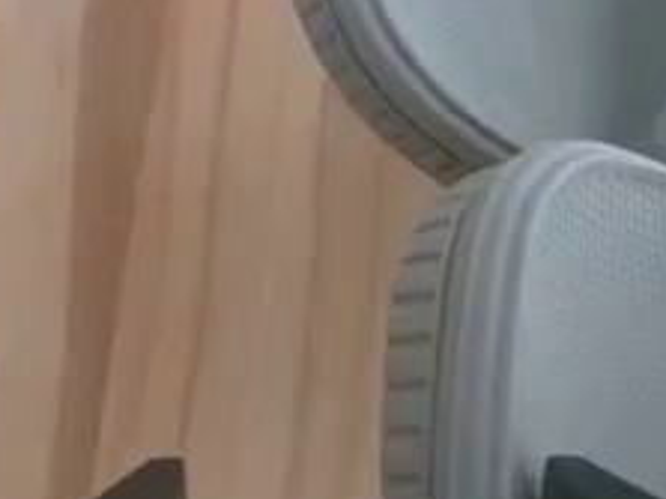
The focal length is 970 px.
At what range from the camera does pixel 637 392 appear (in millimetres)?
121

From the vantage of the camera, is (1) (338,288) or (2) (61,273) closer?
(2) (61,273)

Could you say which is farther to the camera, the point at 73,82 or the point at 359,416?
the point at 359,416

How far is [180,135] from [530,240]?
0.212 metres

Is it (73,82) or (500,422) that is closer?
(500,422)

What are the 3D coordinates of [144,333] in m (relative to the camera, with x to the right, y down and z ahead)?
(-0.058, 0.026, 0.293)

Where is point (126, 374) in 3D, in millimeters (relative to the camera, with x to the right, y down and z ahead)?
(-63, 38, 288)

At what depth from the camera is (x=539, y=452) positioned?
108 mm

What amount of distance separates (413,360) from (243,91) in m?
0.226

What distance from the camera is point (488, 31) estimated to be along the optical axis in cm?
15.5

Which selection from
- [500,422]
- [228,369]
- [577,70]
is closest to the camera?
[500,422]

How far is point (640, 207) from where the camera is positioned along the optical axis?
126 mm

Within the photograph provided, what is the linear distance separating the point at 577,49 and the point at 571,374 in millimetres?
68

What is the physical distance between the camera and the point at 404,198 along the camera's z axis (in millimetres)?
350

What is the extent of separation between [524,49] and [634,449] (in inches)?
2.73

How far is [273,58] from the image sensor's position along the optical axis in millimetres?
332

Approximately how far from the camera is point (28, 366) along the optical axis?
0.899 feet

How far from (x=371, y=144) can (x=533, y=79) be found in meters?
0.190

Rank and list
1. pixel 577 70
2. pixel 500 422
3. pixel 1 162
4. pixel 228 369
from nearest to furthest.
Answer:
pixel 500 422 → pixel 577 70 → pixel 1 162 → pixel 228 369

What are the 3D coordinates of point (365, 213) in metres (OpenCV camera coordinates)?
(0.011, -0.012, 0.340)

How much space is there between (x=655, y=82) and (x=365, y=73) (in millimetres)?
46

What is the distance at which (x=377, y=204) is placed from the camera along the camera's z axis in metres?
0.344

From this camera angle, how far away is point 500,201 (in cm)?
11.5
